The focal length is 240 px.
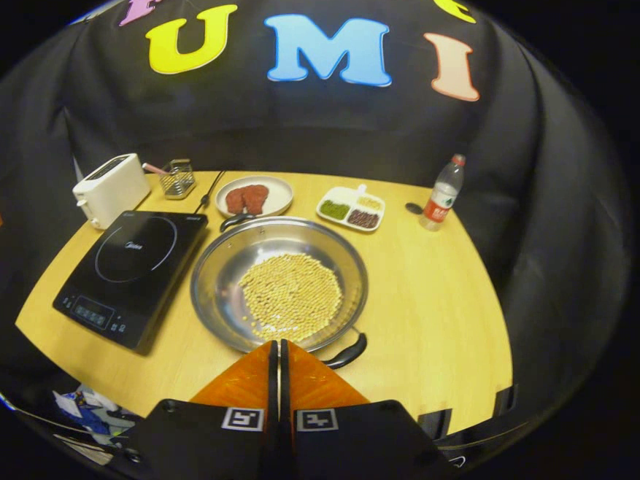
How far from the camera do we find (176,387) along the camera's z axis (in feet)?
0.775

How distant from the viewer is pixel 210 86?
20.04 inches

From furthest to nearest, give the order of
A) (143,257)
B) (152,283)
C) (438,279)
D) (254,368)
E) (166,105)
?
(166,105) > (438,279) > (143,257) > (152,283) > (254,368)

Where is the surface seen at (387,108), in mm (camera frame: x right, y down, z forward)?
(221, -444, 584)

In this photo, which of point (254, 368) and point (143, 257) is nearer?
point (254, 368)

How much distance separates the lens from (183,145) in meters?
0.650

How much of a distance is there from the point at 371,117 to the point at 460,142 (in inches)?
12.85

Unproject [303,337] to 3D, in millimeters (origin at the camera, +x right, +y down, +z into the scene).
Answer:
(-20, 168, 329)

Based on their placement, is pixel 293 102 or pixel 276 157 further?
pixel 276 157

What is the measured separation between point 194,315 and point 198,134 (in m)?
0.649

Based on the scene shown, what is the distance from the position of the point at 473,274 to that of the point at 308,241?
402 mm

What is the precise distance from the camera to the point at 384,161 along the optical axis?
2.346ft

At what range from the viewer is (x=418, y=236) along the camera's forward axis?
1.805 ft

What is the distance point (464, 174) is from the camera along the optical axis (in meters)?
0.705

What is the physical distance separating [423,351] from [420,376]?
0.049 m

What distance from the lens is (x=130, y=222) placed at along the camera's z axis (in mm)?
426

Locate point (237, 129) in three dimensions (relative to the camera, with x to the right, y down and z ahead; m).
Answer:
(-0.245, -0.401, 0.632)

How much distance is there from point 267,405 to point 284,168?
76.3cm

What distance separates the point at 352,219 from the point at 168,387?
0.539 metres

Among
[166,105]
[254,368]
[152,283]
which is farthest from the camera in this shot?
[166,105]

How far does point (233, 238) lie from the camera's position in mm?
402

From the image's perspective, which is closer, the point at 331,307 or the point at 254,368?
the point at 254,368

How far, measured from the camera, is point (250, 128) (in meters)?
0.633
